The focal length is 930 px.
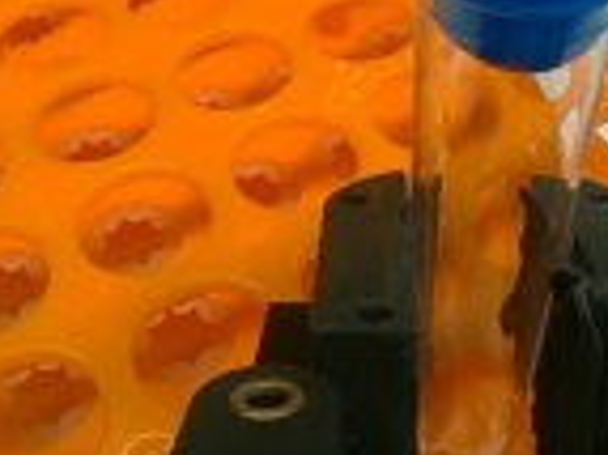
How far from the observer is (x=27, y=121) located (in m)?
0.141

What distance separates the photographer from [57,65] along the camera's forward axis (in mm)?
149

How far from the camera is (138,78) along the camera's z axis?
146mm

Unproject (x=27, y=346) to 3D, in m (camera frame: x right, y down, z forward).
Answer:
(-0.033, 0.014, 0.116)

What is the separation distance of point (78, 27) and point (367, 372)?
101 millimetres

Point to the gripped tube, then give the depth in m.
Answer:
(508, 99), 0.055 m

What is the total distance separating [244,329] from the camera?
0.384ft

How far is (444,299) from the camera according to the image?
0.241ft

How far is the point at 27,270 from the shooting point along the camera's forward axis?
12.7cm

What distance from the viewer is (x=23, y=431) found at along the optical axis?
11.1cm

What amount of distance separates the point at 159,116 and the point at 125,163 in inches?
0.41

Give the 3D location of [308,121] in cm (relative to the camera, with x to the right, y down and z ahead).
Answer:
(0.1, -1.6, 13.8)

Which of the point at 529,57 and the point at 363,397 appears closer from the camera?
the point at 529,57

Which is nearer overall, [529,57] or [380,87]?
[529,57]

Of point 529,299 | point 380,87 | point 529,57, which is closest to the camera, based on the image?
point 529,57

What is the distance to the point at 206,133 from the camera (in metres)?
0.137

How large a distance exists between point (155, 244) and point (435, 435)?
57mm

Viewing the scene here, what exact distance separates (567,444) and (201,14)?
0.334ft
